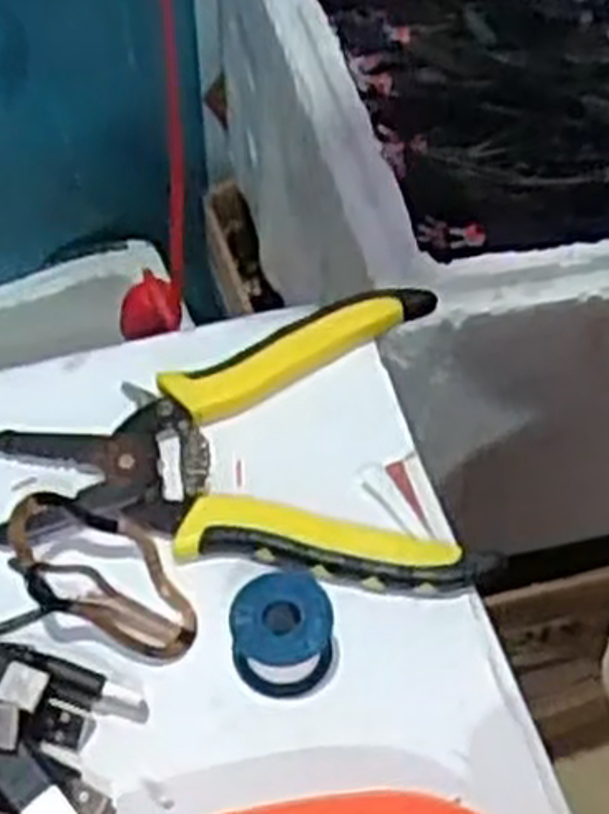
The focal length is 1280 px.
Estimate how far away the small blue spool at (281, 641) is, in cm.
38.5
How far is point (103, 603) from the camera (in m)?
0.382
